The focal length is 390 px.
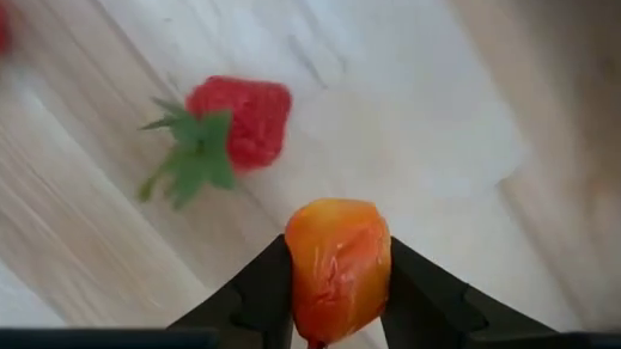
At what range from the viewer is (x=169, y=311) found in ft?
0.452

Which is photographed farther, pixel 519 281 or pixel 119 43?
pixel 519 281

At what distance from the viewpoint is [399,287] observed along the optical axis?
0.274 ft

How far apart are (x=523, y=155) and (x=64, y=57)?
16.9 cm

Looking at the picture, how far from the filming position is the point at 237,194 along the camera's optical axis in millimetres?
137

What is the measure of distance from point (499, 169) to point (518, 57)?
4.3 cm

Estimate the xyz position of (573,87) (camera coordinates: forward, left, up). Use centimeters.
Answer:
(15.8, -10.4, 3.4)

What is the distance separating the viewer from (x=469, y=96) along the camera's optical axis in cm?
15.0

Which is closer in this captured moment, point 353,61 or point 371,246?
point 371,246

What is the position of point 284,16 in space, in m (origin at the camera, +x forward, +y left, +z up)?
(0.133, 0.009, 0.053)

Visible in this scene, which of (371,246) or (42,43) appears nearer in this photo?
(371,246)

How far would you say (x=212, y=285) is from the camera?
0.140 m

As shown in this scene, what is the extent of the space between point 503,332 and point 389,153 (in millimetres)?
94

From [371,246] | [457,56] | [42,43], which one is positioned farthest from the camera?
[457,56]

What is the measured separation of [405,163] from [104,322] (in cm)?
12.3

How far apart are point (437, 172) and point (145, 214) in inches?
4.24

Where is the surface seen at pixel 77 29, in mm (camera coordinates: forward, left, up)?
(121, 73, 45)

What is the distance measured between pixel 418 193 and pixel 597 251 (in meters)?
0.090

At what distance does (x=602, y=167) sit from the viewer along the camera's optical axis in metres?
0.166

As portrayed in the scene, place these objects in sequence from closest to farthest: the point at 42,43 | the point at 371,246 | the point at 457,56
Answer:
the point at 371,246 < the point at 42,43 < the point at 457,56

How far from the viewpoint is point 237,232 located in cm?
13.9

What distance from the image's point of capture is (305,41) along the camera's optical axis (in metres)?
0.135

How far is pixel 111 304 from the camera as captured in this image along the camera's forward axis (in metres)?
0.133
